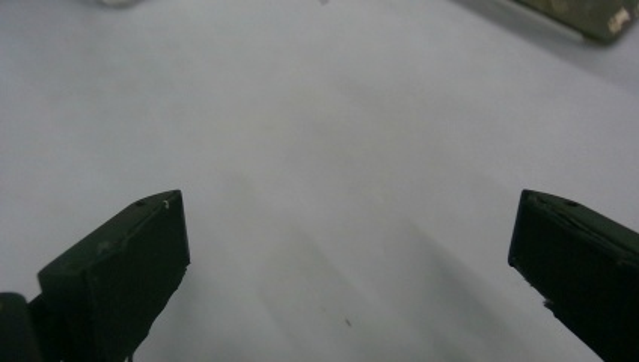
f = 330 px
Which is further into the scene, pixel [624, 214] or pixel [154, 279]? pixel [624, 214]
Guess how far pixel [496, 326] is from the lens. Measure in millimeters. about 112 millimetres
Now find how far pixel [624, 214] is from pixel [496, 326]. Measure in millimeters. about 72 millimetres
